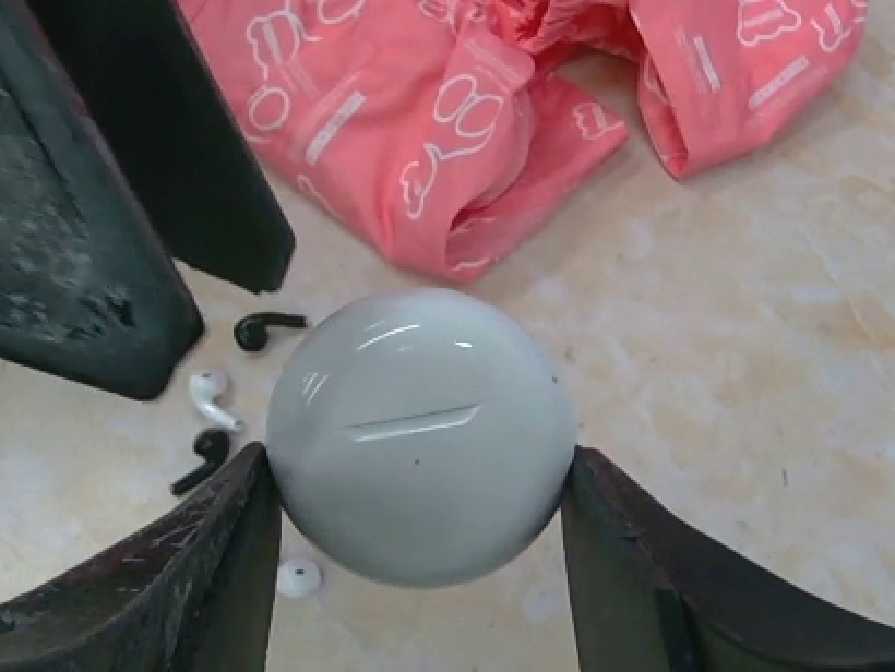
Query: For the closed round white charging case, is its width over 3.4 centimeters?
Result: Yes
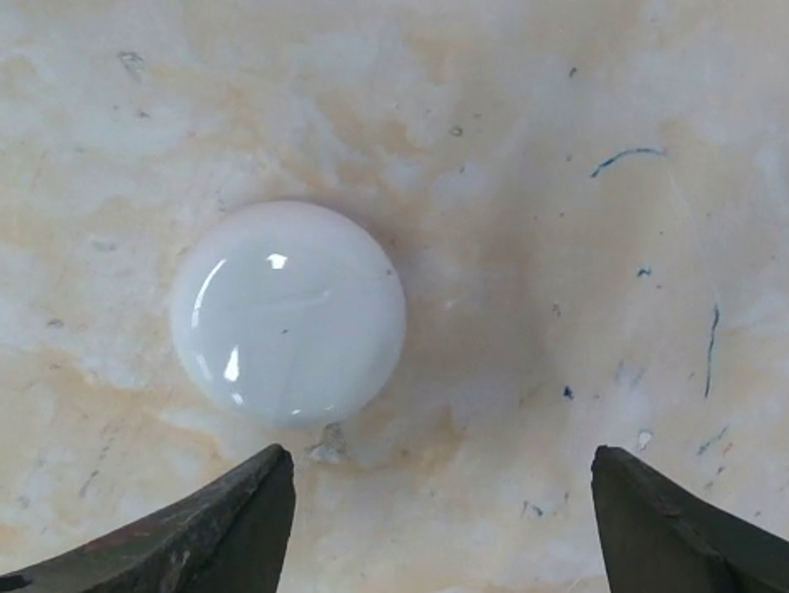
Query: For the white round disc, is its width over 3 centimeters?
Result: Yes
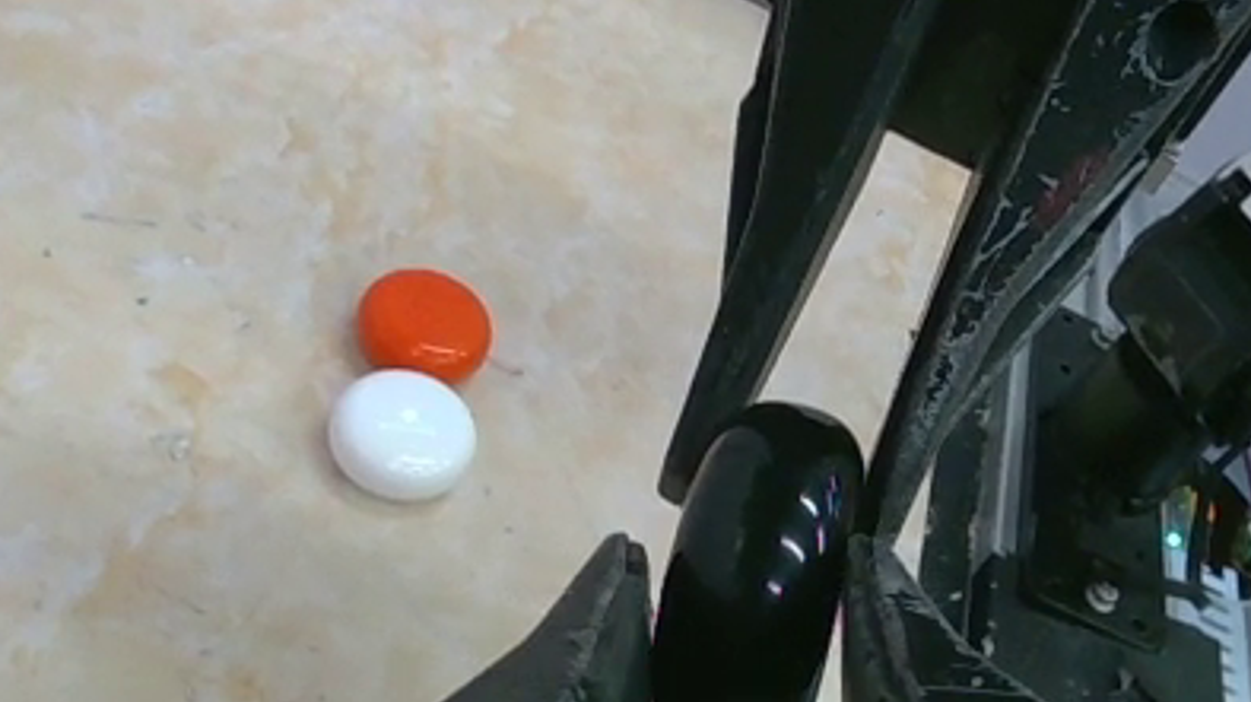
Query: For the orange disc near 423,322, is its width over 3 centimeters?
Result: Yes
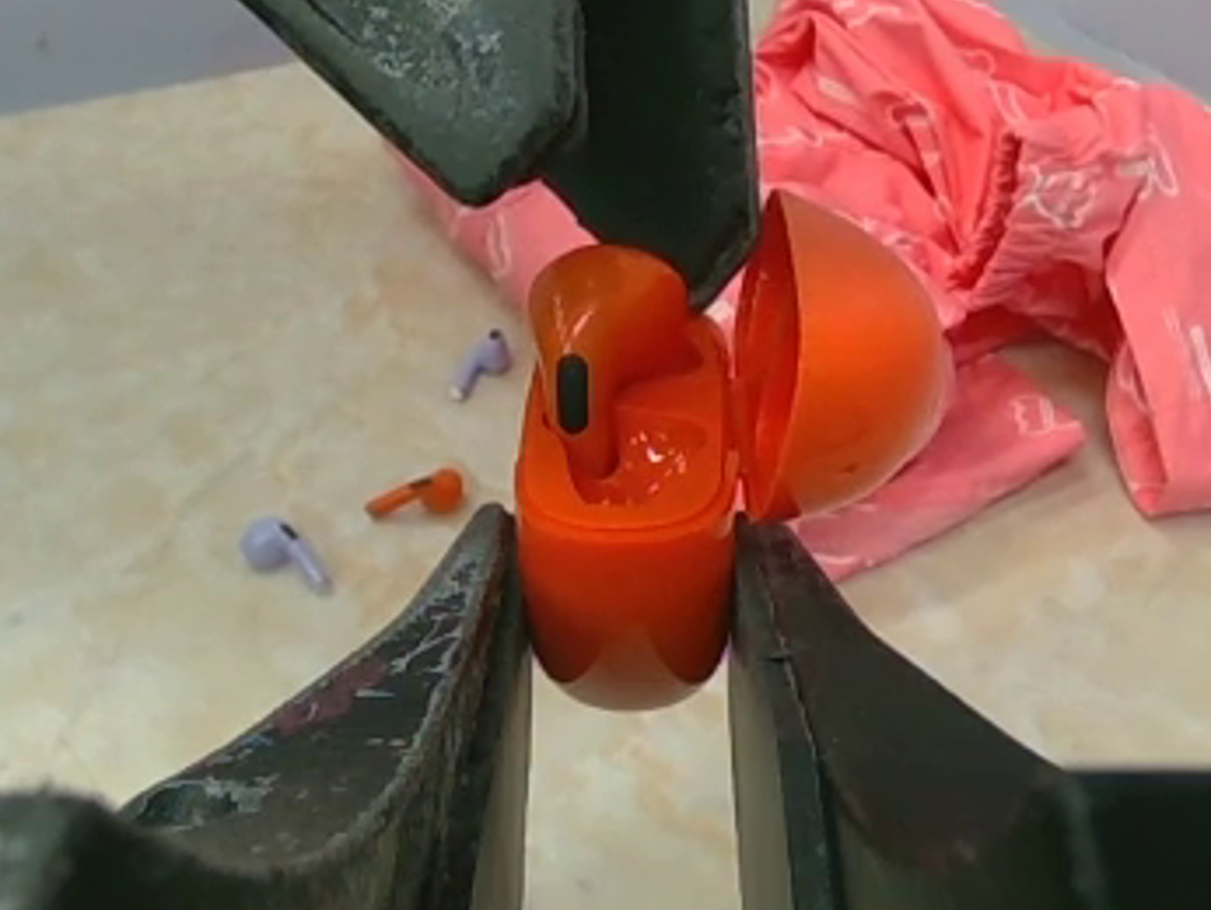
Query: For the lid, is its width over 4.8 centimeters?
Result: No
